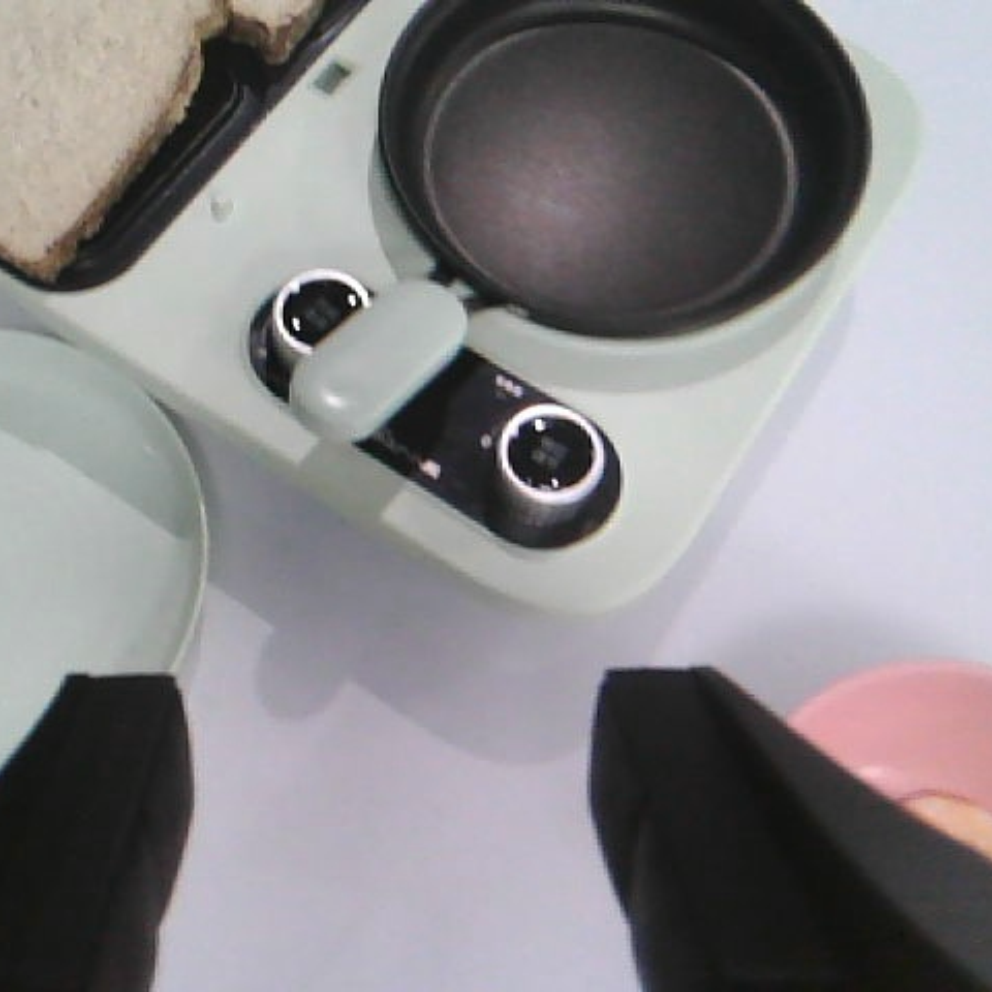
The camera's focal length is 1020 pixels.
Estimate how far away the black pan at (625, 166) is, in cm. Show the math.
Actual size ≈ 15.7 cm
Edge pixels: (387, 168), (866, 168)
Size in pixels = 866 - 387 = 479 px
Distance from the camera = focal length * actual size / size in pixels = 1020 * 15.7 / 479 = 33.4 cm
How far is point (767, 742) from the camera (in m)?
0.093
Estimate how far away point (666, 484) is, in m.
0.320
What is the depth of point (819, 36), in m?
0.353
